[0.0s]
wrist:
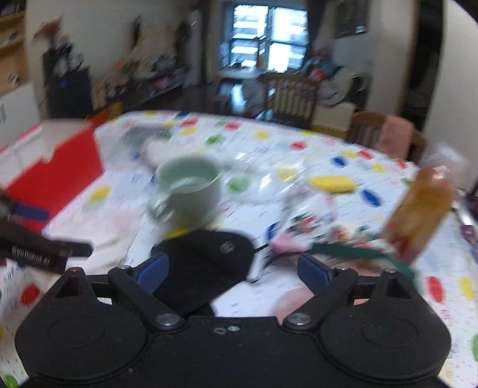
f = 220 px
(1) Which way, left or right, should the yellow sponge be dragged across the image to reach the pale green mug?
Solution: left
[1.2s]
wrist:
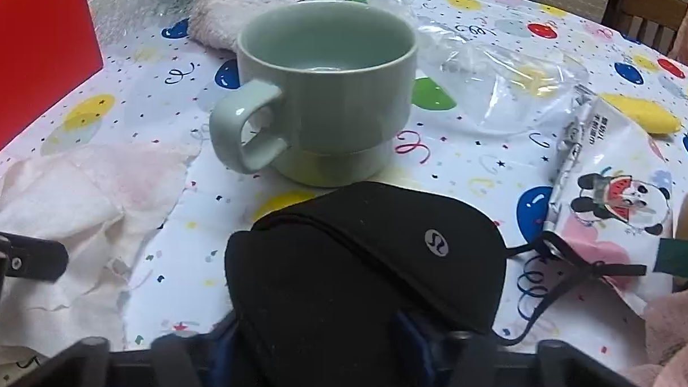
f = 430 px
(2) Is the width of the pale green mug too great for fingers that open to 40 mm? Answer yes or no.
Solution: yes
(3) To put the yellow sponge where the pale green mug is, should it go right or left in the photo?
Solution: left
